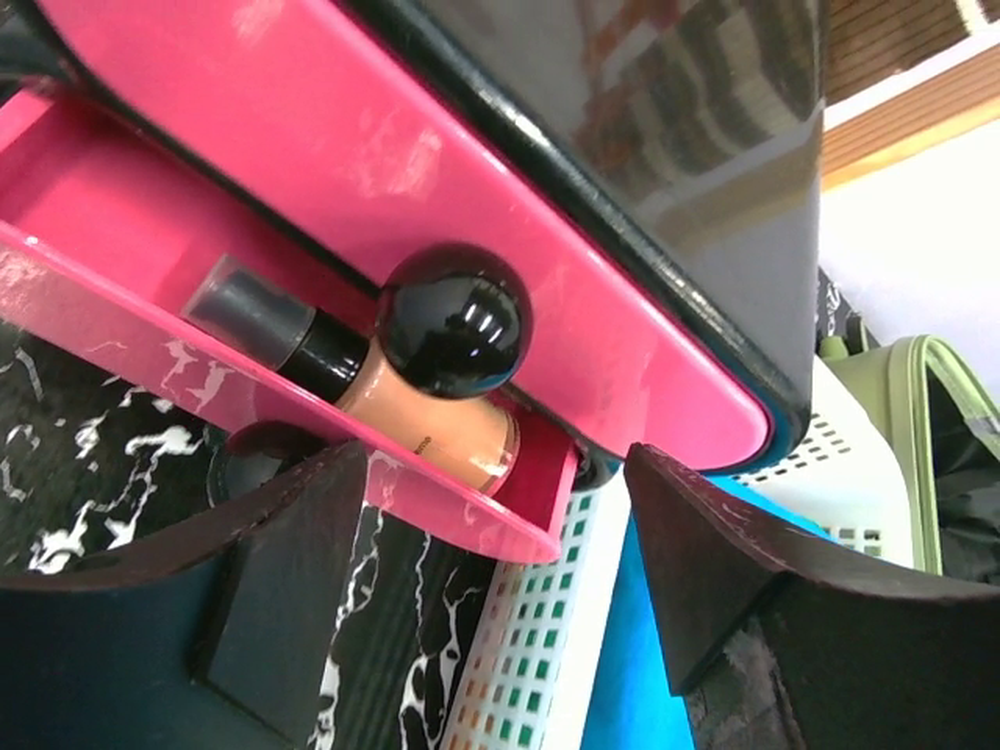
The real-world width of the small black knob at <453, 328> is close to 3 centimetres.
